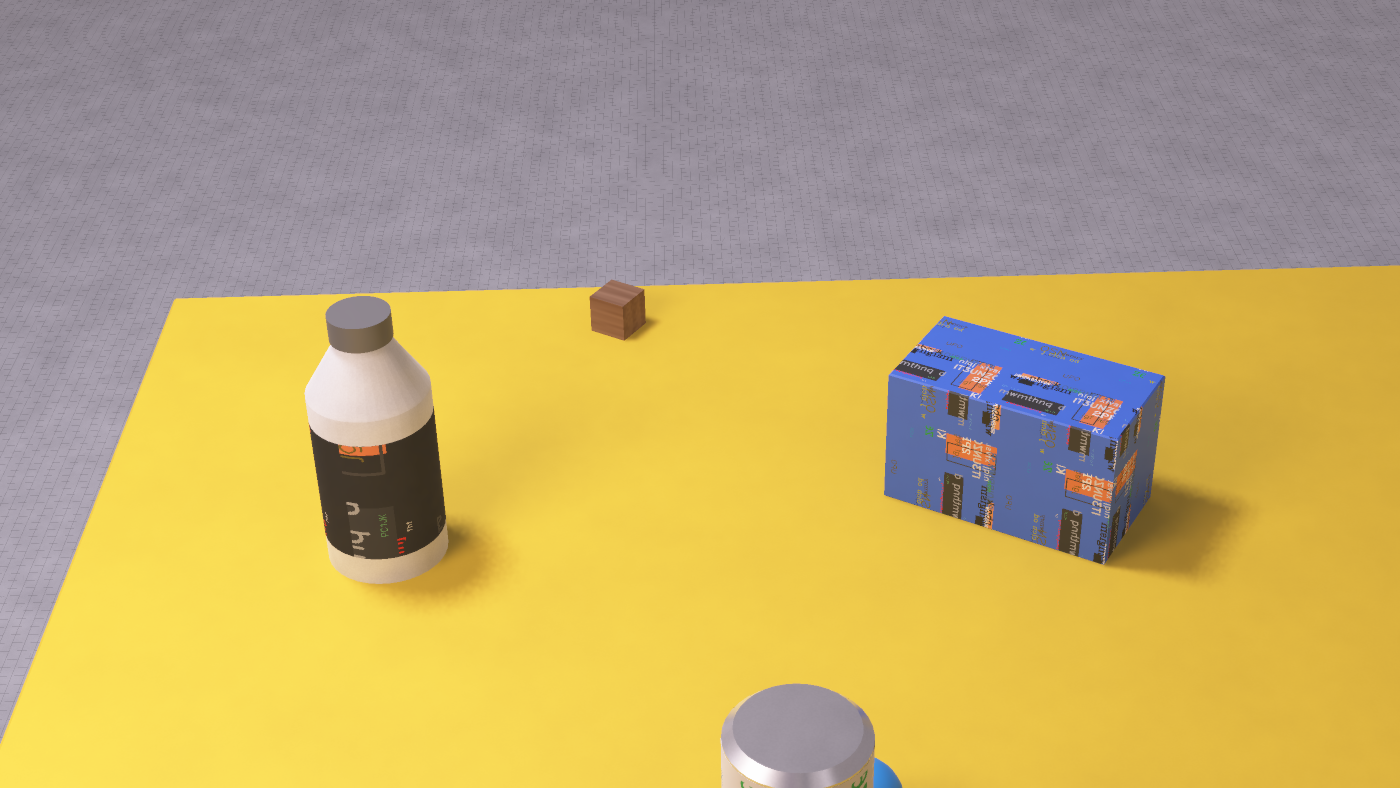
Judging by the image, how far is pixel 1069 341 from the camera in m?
1.154

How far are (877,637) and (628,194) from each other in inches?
70.30

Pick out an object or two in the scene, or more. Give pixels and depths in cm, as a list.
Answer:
- block (617, 310): 115.5 cm
- bottle (375, 449): 93.7 cm

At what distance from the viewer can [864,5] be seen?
320.1cm

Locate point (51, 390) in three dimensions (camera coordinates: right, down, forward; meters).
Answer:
(-0.738, -0.004, 2.300)

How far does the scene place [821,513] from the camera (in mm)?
1021

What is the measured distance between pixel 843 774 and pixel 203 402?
560mm

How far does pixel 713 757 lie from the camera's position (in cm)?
87.4

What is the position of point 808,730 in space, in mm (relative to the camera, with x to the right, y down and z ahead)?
(37, 115, 692)

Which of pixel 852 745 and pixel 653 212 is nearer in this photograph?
pixel 852 745

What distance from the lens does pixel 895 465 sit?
1.018m

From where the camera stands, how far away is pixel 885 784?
808 millimetres

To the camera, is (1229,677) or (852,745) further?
(1229,677)

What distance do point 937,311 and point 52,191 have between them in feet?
6.063

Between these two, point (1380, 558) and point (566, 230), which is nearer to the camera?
point (1380, 558)

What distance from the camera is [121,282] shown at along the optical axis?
2.505 metres

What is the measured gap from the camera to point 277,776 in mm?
870

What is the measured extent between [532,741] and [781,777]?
9.20 inches
